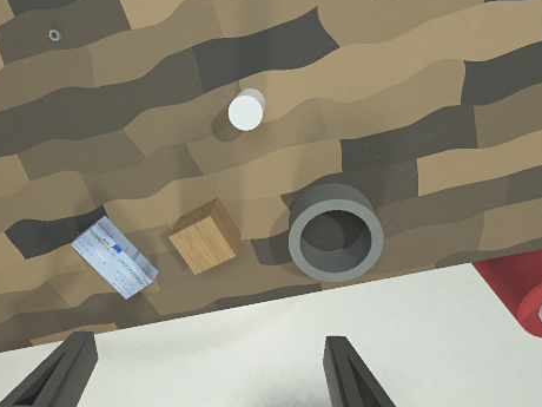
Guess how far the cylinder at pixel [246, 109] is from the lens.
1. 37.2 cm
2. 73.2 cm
1
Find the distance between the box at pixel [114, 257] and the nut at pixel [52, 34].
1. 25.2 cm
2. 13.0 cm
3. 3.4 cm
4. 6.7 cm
1
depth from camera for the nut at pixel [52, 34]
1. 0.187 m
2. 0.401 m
2
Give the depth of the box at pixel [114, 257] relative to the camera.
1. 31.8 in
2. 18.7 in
2
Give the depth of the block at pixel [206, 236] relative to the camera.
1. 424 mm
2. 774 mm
1
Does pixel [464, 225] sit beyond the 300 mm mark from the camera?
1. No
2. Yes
2
